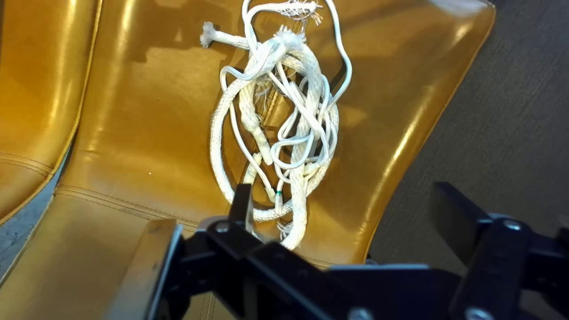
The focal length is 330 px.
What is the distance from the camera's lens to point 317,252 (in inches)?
18.61

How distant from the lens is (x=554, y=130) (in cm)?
136.9

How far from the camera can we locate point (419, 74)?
0.424 meters

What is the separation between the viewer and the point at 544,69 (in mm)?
1280

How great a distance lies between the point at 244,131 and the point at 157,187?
0.134 meters

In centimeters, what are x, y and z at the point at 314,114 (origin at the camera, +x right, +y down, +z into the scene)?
(3.7, -5.8, 40.6)

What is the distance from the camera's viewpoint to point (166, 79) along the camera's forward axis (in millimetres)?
394

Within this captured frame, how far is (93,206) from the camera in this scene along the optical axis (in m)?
0.382

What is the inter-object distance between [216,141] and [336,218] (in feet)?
0.668

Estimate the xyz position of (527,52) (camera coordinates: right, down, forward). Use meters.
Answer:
(0.932, -0.414, 1.251)

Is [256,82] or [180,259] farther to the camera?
[256,82]

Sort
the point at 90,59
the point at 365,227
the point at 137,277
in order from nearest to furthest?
the point at 137,277 → the point at 90,59 → the point at 365,227

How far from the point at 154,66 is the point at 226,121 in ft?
0.342

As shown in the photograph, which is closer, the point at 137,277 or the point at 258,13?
the point at 137,277

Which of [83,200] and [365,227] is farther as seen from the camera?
[365,227]

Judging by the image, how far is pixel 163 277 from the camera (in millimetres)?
90

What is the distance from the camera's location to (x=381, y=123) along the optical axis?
440 mm

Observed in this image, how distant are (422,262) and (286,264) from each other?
1567 millimetres

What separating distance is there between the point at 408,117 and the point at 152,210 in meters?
0.356

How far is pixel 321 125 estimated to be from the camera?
41.2 centimetres

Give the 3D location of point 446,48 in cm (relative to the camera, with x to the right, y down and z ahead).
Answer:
(20.7, -14.3, 41.6)

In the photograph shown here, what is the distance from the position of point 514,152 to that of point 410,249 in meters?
0.597

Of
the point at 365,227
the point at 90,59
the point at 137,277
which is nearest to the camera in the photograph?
the point at 137,277
